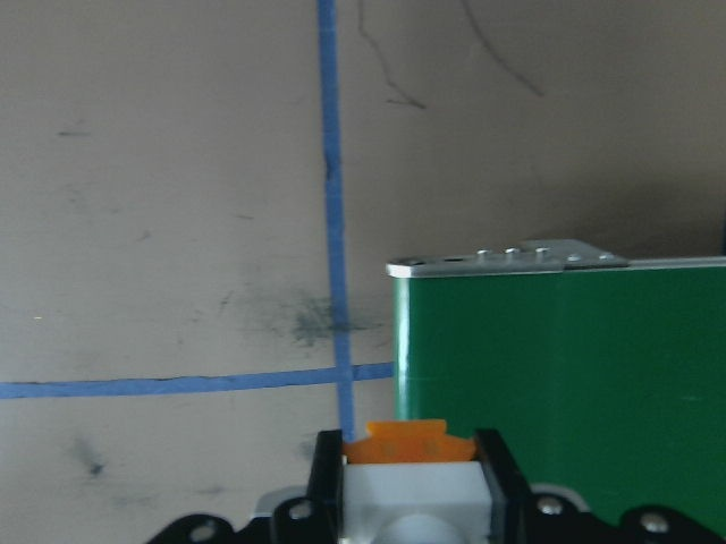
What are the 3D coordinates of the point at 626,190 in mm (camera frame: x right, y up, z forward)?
(154, 47, 314)

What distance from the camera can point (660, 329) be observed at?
0.261m

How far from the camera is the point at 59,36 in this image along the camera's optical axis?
28.9 centimetres

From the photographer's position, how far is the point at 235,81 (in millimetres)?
296

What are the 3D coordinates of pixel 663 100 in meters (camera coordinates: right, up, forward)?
(0.171, 0.098, 0.304)

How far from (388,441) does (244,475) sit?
0.755 ft

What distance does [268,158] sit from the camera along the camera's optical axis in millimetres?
305

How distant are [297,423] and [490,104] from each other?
0.751 ft

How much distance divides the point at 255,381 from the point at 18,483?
17.3 centimetres

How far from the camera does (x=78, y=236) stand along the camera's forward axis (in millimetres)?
311

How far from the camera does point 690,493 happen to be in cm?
27.8

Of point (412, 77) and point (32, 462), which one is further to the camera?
point (32, 462)

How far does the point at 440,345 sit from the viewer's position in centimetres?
25.7

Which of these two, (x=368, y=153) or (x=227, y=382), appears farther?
(x=227, y=382)

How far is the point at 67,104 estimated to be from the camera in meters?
0.296

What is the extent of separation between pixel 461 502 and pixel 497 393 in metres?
0.143

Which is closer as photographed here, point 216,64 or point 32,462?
point 216,64

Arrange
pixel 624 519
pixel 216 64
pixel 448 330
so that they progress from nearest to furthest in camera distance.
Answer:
pixel 624 519 → pixel 448 330 → pixel 216 64

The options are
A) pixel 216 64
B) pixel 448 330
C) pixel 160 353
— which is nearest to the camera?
pixel 448 330

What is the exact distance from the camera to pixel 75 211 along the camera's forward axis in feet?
1.010

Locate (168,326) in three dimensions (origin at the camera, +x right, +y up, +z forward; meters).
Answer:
(-0.124, -0.036, 0.323)

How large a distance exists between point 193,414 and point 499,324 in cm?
20.3

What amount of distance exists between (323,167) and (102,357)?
18.1cm
